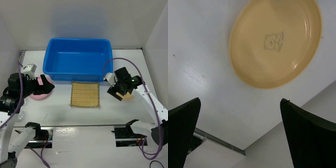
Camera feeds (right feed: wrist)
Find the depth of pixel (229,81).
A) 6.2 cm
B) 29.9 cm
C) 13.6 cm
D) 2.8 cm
B
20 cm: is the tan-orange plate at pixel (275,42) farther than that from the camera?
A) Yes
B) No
A
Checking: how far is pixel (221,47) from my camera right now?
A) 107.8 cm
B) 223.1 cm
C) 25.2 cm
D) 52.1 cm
C
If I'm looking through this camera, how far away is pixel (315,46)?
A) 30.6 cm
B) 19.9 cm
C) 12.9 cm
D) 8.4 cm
A
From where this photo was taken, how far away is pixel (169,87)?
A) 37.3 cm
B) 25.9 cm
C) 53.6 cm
B
